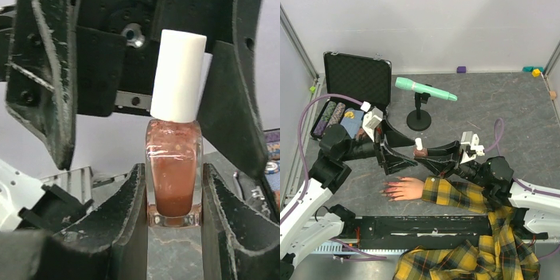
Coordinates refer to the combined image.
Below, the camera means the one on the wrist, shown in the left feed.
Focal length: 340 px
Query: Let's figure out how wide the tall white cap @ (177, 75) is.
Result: 17 mm
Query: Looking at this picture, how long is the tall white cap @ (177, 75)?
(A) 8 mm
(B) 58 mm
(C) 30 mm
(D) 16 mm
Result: (C) 30 mm
